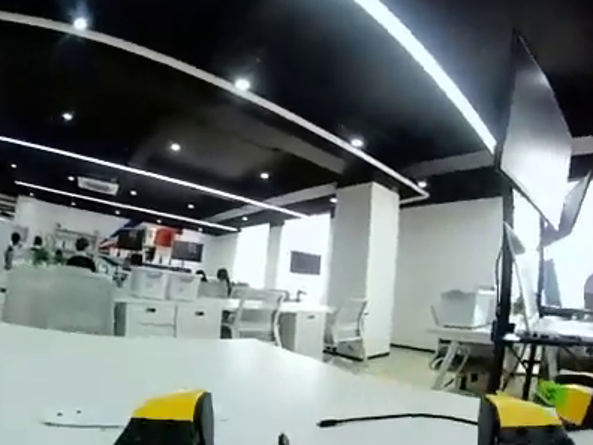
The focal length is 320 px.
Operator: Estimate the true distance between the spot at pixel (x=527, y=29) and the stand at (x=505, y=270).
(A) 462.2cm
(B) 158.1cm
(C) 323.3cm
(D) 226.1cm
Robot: (D)
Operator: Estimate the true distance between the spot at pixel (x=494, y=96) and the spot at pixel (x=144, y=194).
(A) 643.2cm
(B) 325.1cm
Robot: (A)
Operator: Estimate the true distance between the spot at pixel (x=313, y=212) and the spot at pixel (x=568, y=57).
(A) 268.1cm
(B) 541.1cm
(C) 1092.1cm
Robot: (B)
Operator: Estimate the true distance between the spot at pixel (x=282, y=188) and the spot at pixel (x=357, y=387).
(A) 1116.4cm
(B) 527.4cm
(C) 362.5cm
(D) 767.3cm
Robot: (B)
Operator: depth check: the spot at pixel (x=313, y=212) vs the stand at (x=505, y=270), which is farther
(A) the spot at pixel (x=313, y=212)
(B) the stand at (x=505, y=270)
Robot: (A)
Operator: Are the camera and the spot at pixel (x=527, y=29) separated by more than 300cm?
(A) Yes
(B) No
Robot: (B)
